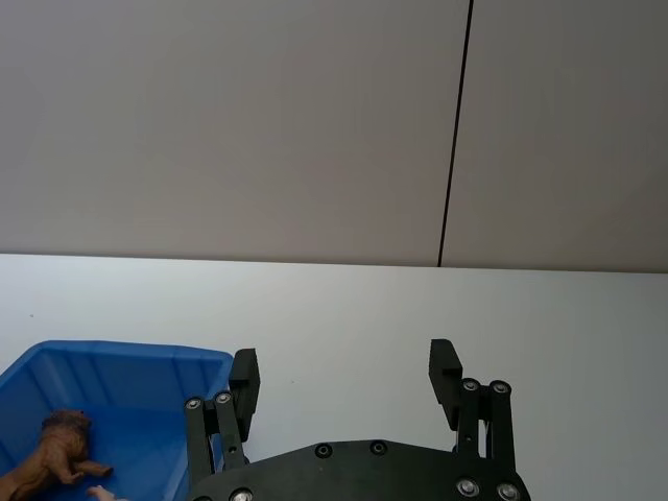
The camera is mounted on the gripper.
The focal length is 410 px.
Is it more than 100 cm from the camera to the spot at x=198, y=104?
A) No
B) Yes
A
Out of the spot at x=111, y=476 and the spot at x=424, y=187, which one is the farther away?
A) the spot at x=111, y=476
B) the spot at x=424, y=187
B
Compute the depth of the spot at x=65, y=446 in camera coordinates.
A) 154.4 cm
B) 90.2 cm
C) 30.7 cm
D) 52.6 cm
C
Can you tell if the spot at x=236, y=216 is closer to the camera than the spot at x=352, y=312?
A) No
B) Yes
A
